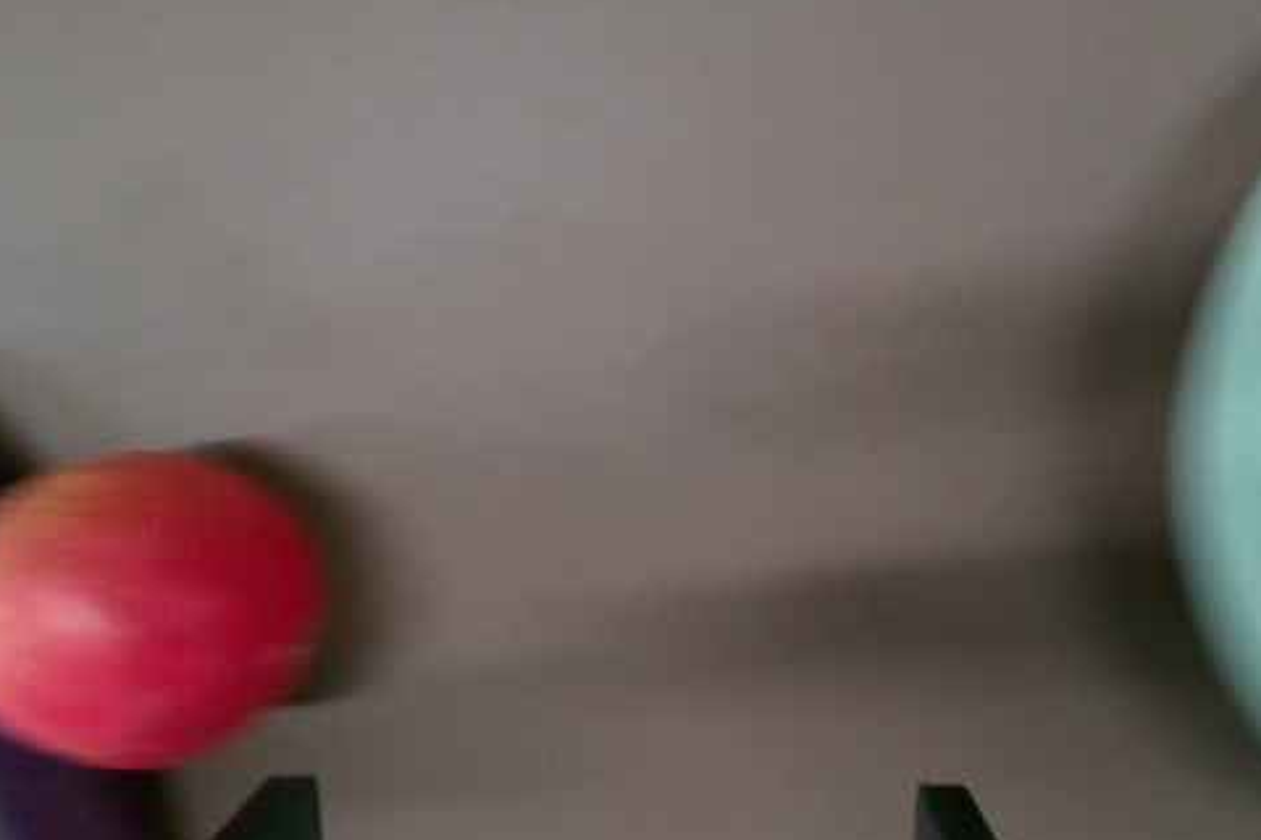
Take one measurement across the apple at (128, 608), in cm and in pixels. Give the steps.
Actual size ≈ 7.7 cm
Edges: (92, 765), (164, 453)
Apparent size = √((164 - 92)² + (765 - 453)²) = 320 px
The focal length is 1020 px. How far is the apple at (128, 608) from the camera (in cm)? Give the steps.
Depth = focal length × actual size / apparent size = 1020 × 7.7 / 320 = 24.5 cm
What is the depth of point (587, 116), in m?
0.253
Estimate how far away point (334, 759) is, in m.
0.302
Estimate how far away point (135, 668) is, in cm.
22.9
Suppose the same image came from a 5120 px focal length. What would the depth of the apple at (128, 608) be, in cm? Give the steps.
Depth = focal length × actual size / apparent size = 5120 × 7.7 / 320 = 123.2 cm
